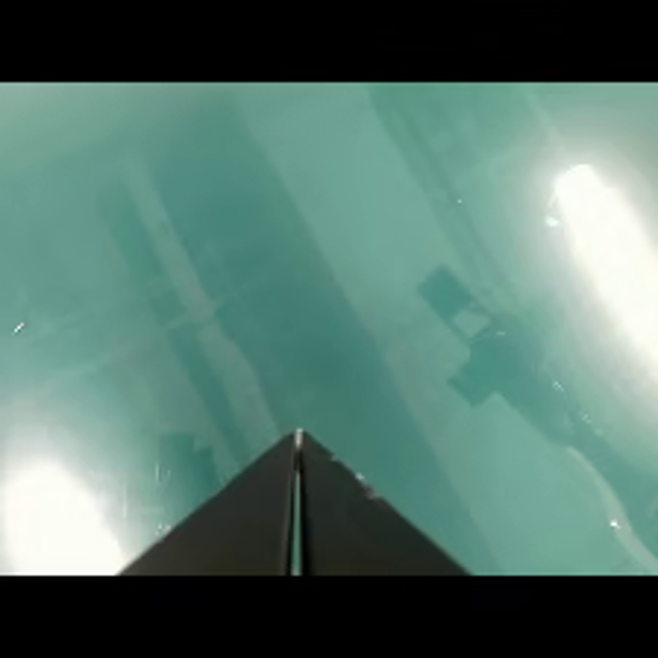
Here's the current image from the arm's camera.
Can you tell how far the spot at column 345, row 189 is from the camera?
~46.1 centimetres
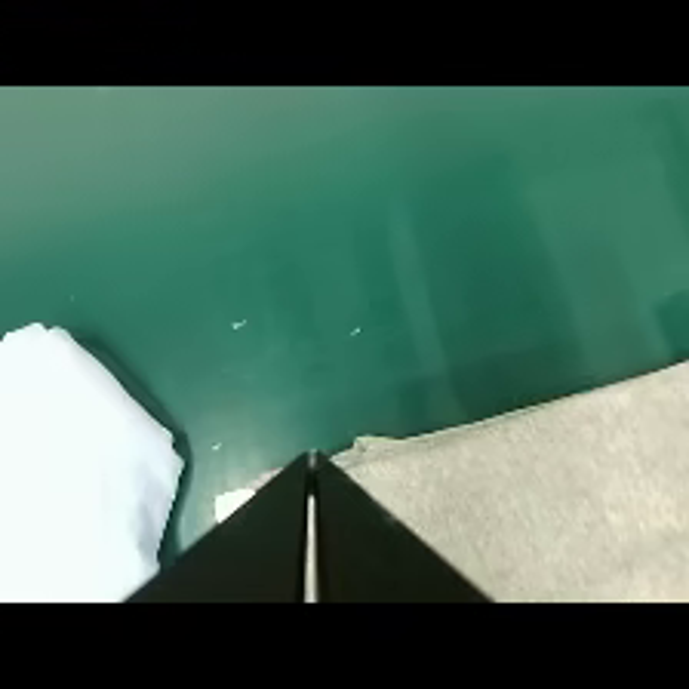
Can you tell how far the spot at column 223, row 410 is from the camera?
~47.3 centimetres
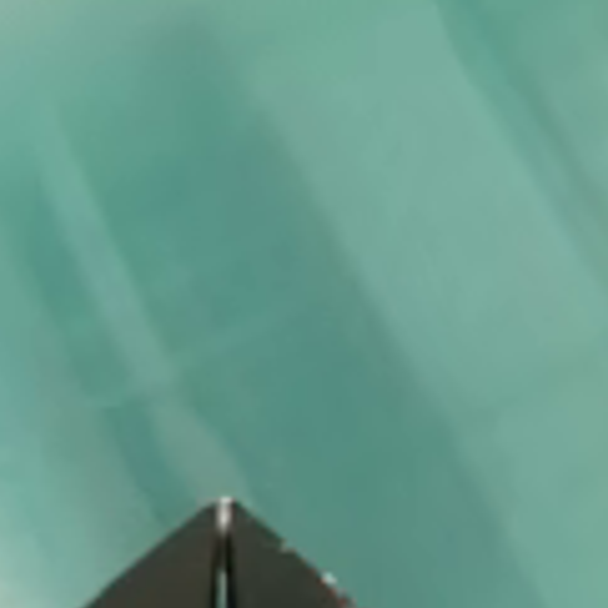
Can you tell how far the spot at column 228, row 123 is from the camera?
~50.7 centimetres
